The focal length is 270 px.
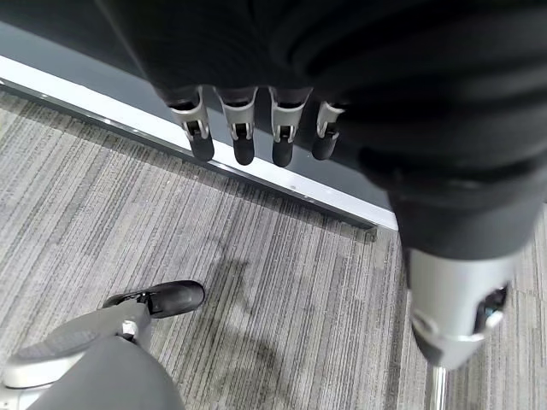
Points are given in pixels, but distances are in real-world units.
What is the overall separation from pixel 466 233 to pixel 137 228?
24.40 inches

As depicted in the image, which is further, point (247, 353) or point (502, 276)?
point (247, 353)

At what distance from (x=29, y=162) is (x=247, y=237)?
1.557ft

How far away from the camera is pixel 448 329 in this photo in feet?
0.288

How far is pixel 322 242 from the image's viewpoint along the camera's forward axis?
0.686m

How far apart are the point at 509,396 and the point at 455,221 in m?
0.985

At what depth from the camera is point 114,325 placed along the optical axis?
291mm

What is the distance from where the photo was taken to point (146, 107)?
0.492 m

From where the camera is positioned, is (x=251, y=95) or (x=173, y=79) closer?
(x=173, y=79)

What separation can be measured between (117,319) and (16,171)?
0.466 meters

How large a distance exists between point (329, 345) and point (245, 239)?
314mm

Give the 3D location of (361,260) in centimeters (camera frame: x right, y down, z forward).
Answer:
(21.7, 10.8, 70.2)

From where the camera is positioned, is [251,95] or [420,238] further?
[251,95]

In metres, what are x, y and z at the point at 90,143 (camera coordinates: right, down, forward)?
(-0.418, -0.170, 0.594)

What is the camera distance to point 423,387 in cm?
65.4

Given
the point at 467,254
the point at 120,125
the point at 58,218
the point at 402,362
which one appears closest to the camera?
the point at 467,254

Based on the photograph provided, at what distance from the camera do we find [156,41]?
2.62 inches

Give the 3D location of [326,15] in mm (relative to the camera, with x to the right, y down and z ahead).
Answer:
(9, -38, 50)

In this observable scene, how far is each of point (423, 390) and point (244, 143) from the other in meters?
0.765

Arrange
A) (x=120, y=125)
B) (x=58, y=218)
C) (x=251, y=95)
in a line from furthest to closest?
1. (x=58, y=218)
2. (x=120, y=125)
3. (x=251, y=95)

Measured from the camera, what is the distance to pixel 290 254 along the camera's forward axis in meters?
0.653

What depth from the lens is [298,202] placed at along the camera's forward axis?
0.679m

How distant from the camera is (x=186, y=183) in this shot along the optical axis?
2.062ft
